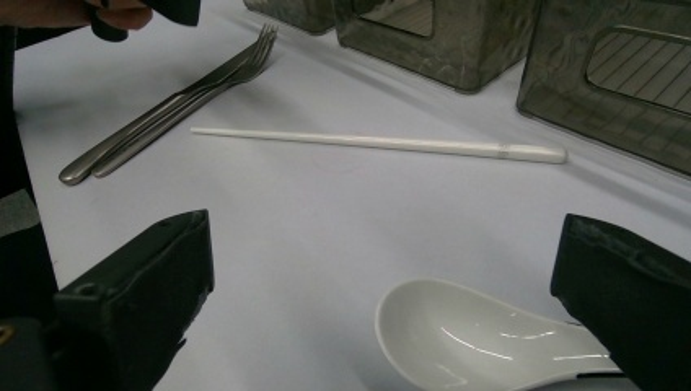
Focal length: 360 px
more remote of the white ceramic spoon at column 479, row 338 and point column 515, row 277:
point column 515, row 277
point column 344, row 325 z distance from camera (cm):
14.9
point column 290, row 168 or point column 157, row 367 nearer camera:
point column 157, row 367
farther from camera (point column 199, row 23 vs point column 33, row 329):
point column 199, row 23
